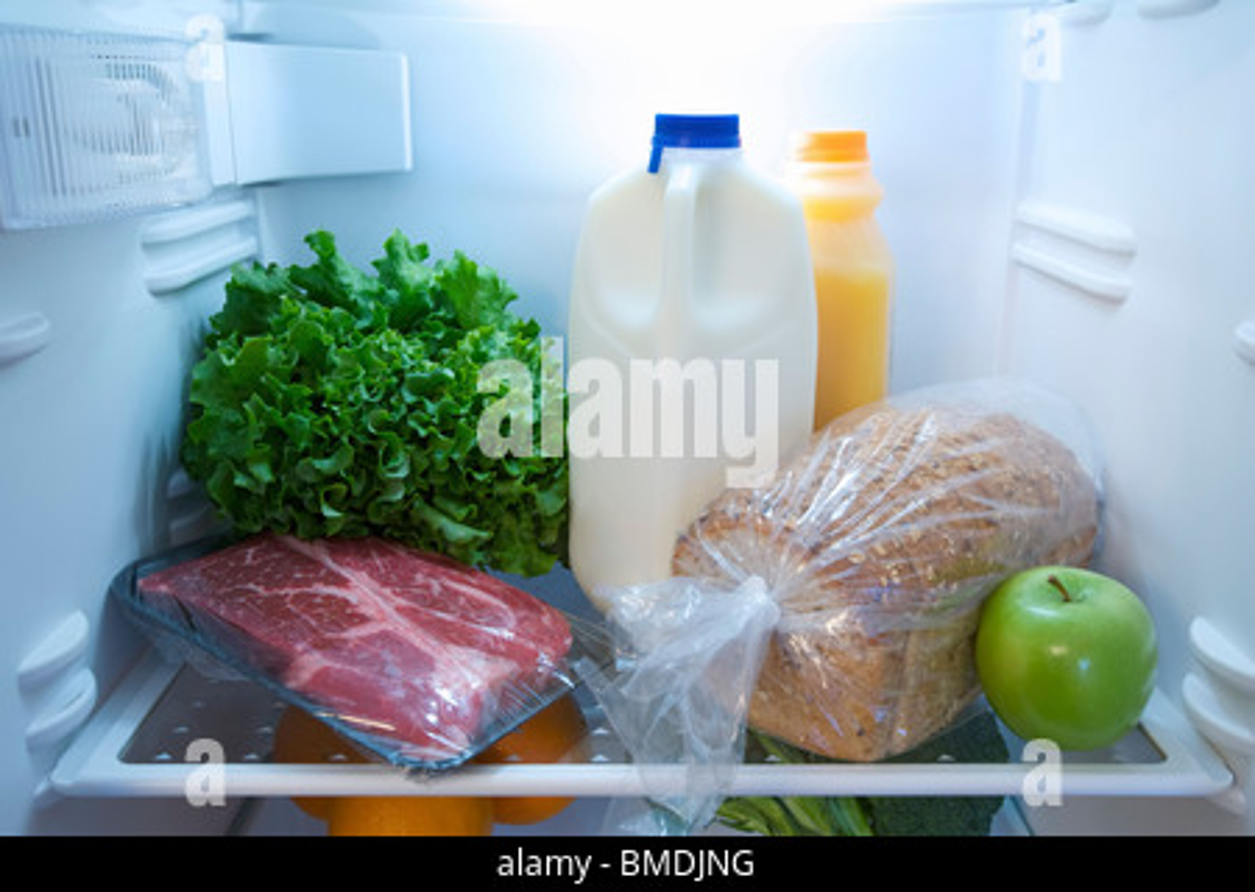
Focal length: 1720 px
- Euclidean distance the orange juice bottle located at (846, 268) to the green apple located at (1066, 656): 26.2 cm
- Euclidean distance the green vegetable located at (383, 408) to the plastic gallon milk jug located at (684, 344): 16.0 cm
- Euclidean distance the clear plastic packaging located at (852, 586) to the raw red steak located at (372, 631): 23.6 cm
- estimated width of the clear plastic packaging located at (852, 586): 14.4 cm
